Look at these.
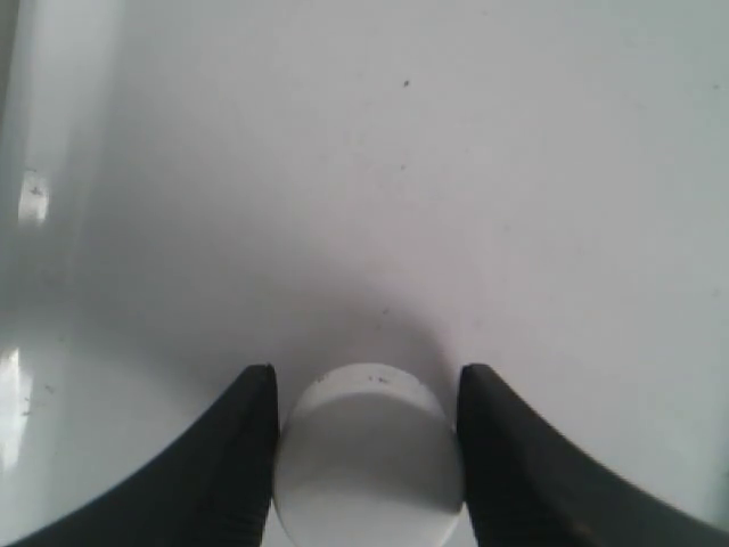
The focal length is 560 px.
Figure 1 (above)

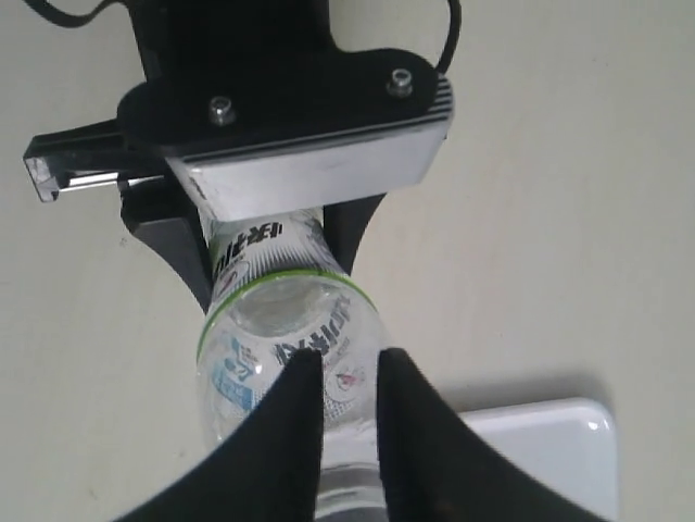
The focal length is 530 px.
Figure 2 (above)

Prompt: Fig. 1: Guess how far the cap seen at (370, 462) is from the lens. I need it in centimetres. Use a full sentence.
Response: The cap seen at (370, 462) lies at roughly 10.3 cm from the camera.

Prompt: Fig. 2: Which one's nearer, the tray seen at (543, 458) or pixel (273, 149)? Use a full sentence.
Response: Looking at the tray seen at (543, 458) and pixel (273, 149), what sits nearer the lens is pixel (273, 149).

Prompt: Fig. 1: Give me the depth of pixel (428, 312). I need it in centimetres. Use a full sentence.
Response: By my estimate, pixel (428, 312) is 12.9 cm from the camera.

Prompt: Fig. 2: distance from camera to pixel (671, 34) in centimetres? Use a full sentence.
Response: By my estimate, pixel (671, 34) is 38.7 cm from the camera.

